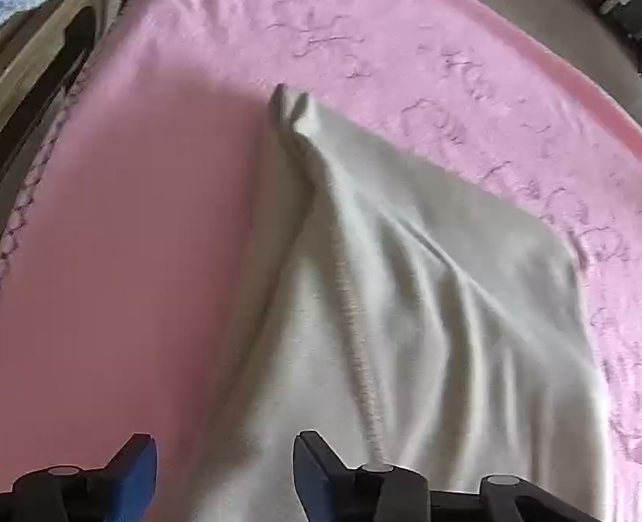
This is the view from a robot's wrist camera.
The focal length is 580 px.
The image puts the point at (133, 316) at a depth of 7.6 inches.
The point at (401, 174) lies at roughly 11.1 inches from the camera.
Between the point at (511, 32) and the point at (377, 329), the one closer to the camera is the point at (377, 329).
Along the camera's viewing axis, the point at (201, 360) is 7.7 inches out.
The segment joining the point at (201, 360) and the point at (133, 316) has a length of 1.1 inches.
The estimated depth of the point at (392, 226) from the camera is 9.7 inches.
